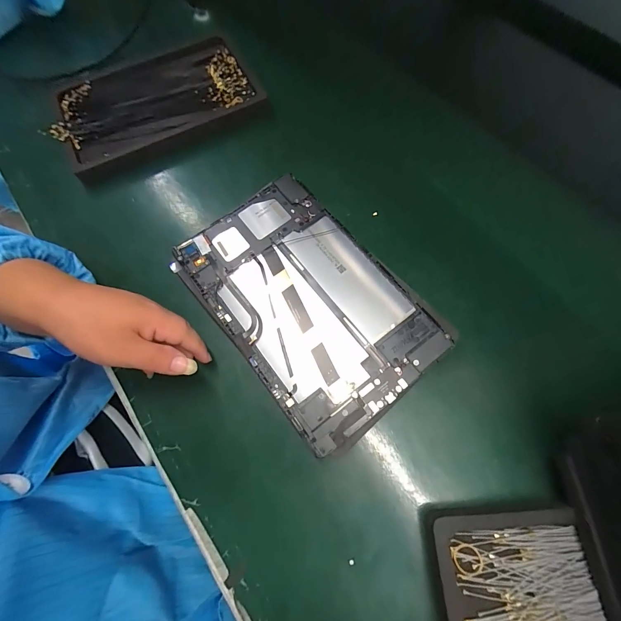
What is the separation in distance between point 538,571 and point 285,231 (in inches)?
13.26

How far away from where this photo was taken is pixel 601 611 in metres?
0.213

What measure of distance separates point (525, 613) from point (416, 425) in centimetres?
13.5

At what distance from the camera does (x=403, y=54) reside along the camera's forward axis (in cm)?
73.2

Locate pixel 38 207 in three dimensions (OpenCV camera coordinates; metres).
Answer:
(-0.331, -0.125, 0.384)

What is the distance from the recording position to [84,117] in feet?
1.306

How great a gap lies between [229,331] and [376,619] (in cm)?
25.1

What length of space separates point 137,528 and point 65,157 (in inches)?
15.89

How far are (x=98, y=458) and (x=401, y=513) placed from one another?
0.252m

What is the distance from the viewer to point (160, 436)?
0.287 meters

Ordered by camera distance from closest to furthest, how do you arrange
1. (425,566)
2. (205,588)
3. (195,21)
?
(425,566) → (205,588) → (195,21)

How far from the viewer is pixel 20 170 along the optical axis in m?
0.390

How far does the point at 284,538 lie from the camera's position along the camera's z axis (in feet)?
0.848

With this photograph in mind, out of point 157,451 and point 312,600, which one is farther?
point 157,451

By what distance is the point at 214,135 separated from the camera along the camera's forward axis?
1.272 ft

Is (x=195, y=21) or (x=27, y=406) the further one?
(x=195, y=21)

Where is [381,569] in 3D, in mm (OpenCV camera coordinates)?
(55, 201, 246)

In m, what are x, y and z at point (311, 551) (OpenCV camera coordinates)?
(0.000, 0.193, 0.254)

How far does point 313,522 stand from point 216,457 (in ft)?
0.322

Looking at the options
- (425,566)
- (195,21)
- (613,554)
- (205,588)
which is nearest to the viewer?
(613,554)

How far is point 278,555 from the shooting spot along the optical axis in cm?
25.4

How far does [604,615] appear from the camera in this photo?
0.696 ft
